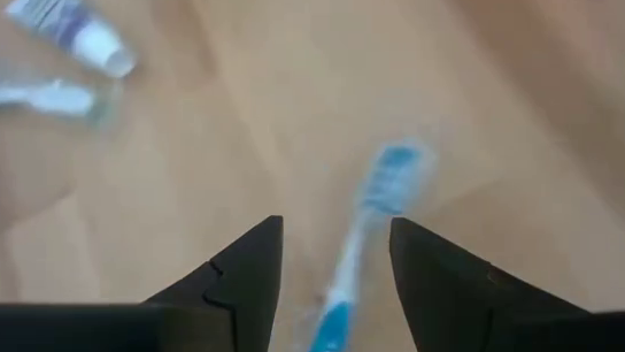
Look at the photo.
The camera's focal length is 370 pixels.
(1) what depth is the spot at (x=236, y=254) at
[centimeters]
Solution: Close to 7.9 cm.
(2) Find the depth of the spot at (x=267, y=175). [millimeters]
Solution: Depth: 168 mm.
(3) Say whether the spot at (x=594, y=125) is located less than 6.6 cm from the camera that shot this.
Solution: Nope.
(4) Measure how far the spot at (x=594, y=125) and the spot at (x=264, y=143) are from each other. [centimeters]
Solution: roughly 13.7 cm
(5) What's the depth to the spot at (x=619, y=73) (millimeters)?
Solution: Roughly 151 mm from the viewpoint.
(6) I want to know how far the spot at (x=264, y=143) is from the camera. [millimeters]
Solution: Maybe 171 mm.
